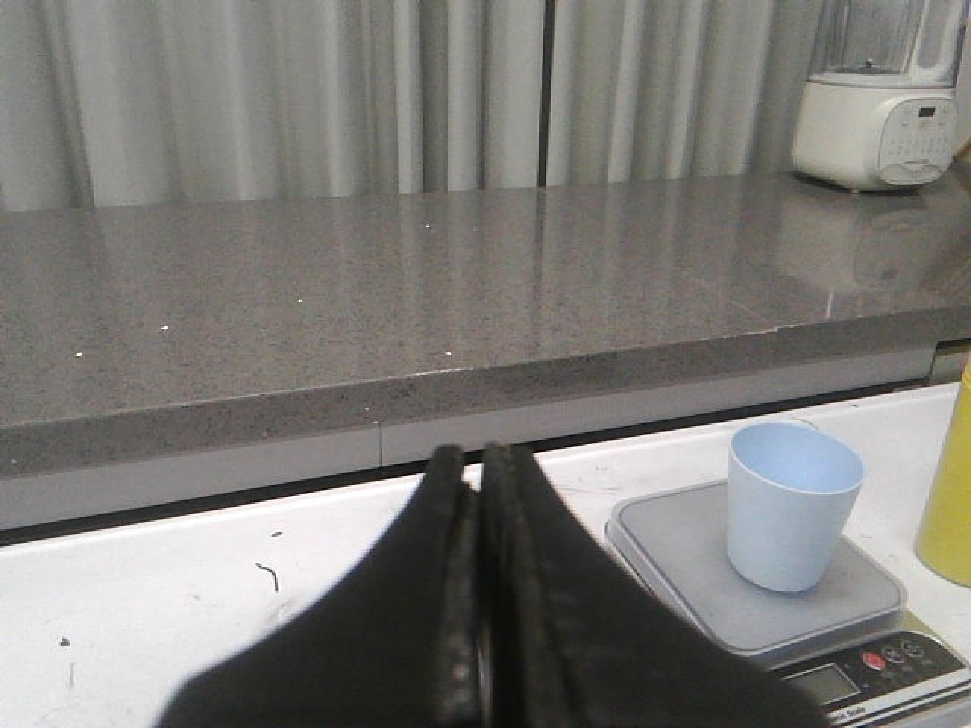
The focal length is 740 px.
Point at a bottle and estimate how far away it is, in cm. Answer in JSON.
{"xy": [945, 527], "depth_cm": 51.6}
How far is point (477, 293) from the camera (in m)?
0.77
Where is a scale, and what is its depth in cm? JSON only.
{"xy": [844, 640], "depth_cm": 43.9}
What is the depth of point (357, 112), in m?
1.14
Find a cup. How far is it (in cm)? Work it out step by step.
Position in the image: (810, 476)
Edges: (748, 579), (811, 428)
Apparent span = √((811 - 748)² + (579 - 428)²) = 164 px
Physical span ≈ 10.2 cm
Distance from the camera = focal length × physical span / apparent span = 740 × 10.2 / 164 = 46.0 cm
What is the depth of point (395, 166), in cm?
119.8
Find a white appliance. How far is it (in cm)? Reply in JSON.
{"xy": [877, 109], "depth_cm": 115.2}
